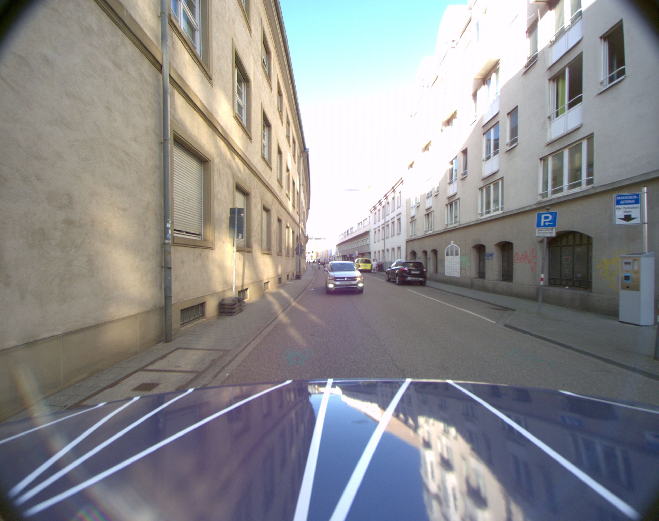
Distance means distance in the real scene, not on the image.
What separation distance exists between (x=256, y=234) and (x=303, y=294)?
4.16 metres

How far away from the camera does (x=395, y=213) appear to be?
2637 cm

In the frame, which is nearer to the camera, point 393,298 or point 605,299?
point 605,299

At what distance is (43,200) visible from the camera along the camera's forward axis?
2.53 metres

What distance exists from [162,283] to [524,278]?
11.6 m

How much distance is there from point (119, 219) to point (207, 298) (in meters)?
2.79

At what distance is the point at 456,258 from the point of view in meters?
13.9

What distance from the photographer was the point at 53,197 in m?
2.62

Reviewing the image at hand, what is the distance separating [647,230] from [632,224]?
1.29ft

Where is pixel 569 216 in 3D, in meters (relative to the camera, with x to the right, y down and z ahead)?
(7.53, -1.47, 7.31)

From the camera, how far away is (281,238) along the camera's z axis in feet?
47.3

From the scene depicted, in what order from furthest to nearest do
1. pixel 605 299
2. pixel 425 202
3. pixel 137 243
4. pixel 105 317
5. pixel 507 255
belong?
pixel 425 202 → pixel 507 255 → pixel 605 299 → pixel 137 243 → pixel 105 317

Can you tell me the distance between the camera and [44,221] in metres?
2.53

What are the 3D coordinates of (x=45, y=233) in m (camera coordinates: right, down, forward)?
(-3.13, -0.32, 2.54)

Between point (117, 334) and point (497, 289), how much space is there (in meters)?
12.8

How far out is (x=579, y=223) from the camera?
7.03 m

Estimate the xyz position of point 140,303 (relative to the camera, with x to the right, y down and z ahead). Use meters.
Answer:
(-3.12, 0.66, 3.78)

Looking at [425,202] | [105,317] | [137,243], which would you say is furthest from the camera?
[425,202]

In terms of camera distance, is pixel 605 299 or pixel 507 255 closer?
pixel 605 299

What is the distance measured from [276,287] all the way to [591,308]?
12.1 meters

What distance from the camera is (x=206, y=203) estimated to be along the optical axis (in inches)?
227

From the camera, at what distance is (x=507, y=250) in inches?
409

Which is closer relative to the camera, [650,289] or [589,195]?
[650,289]
